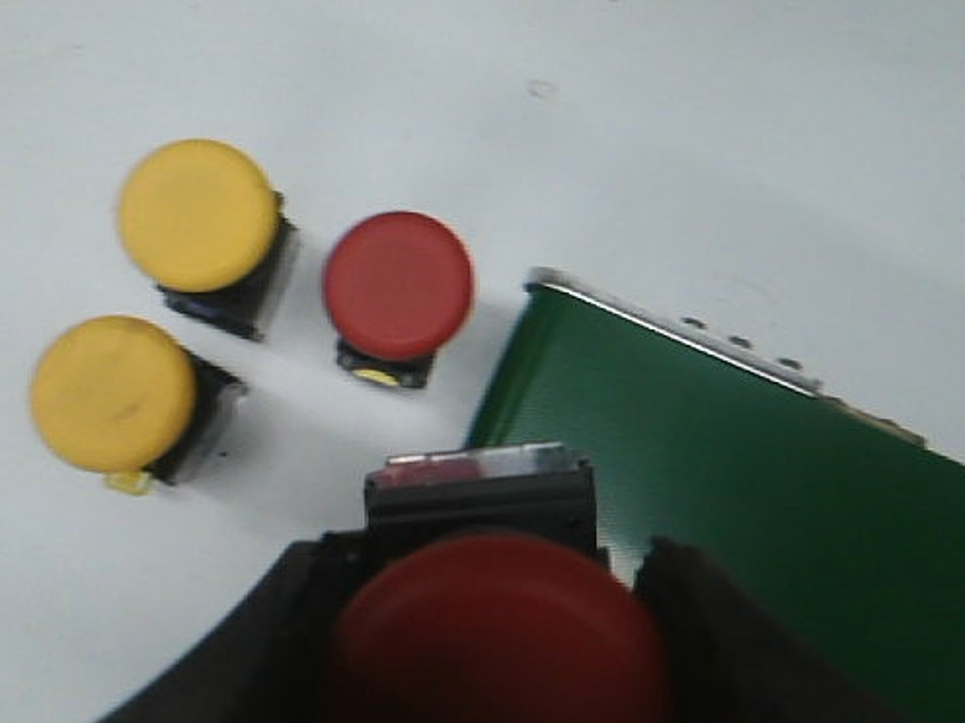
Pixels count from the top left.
If the photo were rotated 180 degrees, which side of the yellow button @ (199,207) would the red button @ (398,281) be on, left or right?
left
Would someone who claims the yellow button @ (199,207) lies left of the image centre be mistaken?
no
